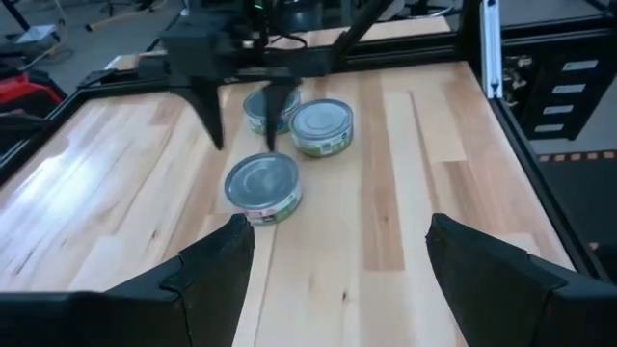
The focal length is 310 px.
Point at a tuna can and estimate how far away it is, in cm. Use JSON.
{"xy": [262, 181], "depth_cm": 33.7}
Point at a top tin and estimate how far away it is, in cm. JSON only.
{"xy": [322, 119], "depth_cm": 42.0}
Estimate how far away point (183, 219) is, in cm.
37.9
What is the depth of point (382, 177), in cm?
37.7
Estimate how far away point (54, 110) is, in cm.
59.4
